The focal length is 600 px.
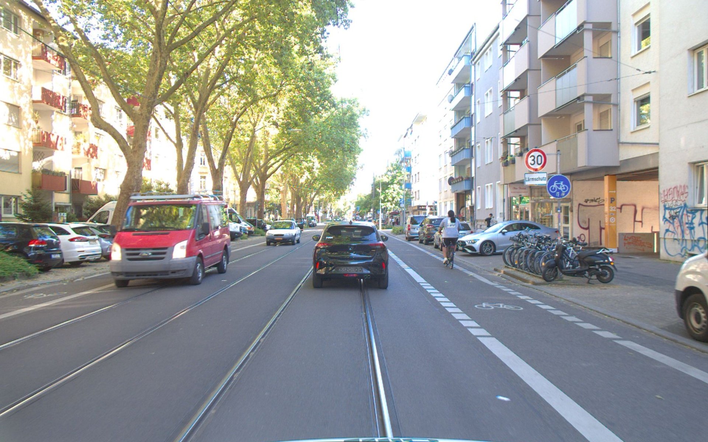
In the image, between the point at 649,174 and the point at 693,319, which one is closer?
the point at 693,319

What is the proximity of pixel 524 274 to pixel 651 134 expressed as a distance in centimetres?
885

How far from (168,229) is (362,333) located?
25.5 ft

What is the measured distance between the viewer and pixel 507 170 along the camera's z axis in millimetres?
35872

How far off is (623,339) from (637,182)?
23.7 meters

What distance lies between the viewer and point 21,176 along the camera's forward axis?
1504 inches

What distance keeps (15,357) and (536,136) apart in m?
29.0

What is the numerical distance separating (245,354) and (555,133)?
2579 centimetres

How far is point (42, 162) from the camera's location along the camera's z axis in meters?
42.5

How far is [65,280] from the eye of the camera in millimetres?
16742

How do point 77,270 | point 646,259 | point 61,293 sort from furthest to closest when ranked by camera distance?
1. point 646,259
2. point 77,270
3. point 61,293

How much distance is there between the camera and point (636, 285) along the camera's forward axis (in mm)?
13980

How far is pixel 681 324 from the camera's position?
916cm

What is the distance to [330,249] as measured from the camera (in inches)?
491

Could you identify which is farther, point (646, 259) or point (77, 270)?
point (646, 259)

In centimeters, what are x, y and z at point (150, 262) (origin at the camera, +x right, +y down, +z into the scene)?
(-473, 98, 1346)

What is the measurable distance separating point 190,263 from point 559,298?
824 centimetres

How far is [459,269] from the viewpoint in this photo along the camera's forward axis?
19614 millimetres

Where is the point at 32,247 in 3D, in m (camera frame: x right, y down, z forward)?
(-9.56, 0.83, 17.37)

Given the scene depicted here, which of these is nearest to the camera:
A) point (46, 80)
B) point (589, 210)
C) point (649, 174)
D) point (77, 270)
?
point (77, 270)

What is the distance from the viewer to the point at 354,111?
69680mm

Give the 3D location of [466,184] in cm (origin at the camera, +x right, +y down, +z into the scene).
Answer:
(969, -283, 5397)

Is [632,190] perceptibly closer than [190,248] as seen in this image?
No
